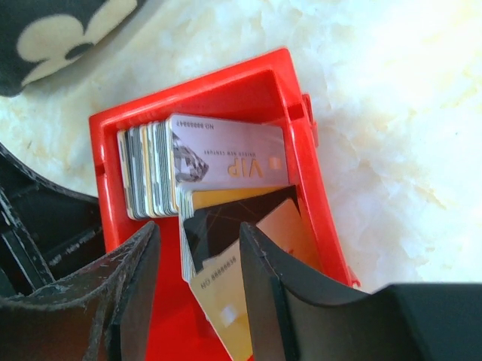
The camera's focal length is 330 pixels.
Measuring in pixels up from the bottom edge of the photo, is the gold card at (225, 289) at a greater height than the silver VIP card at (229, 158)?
no
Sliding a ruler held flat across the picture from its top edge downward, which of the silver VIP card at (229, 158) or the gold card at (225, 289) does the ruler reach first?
the silver VIP card
